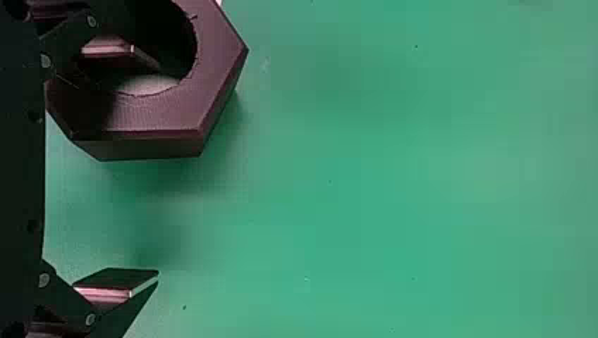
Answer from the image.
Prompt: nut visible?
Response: Yes.

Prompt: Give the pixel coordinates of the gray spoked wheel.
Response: No gray spoked wheel in view, so I can't say.

